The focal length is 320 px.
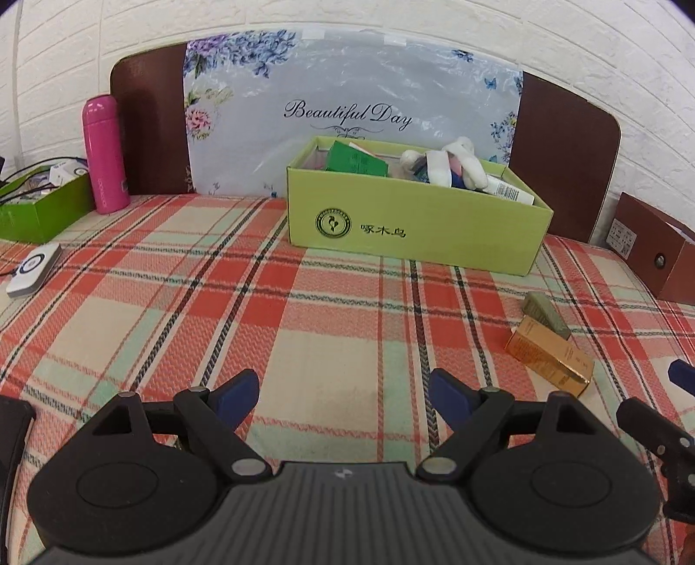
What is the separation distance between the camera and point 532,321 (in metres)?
0.240

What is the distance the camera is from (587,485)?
41 mm

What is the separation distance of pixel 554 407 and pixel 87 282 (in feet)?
1.264

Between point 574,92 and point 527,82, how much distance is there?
104 mm

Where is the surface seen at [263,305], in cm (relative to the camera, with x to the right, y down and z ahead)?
(-6.7, 0.9, 26.6)

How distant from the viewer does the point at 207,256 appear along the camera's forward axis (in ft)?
1.032

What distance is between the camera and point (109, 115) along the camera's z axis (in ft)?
1.111

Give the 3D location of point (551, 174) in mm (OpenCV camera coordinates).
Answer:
(322, -186, 400)

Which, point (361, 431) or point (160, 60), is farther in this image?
point (160, 60)

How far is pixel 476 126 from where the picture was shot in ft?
1.236

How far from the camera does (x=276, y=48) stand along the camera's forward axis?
0.331m

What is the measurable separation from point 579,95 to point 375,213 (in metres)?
0.414

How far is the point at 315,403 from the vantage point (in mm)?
198

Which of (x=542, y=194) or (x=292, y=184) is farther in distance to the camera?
(x=542, y=194)

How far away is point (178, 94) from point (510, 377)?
542mm

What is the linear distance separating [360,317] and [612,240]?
0.522 meters

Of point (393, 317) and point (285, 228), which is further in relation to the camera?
point (285, 228)

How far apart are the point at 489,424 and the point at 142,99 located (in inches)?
22.78

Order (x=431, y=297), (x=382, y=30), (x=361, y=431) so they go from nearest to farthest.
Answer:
(x=361, y=431), (x=431, y=297), (x=382, y=30)

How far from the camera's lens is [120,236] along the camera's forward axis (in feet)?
1.115

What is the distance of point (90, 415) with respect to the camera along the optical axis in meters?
0.160

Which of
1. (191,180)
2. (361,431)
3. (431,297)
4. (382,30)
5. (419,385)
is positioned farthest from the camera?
(191,180)

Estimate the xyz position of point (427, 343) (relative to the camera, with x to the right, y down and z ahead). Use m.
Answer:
(0.066, 0.039, 0.244)
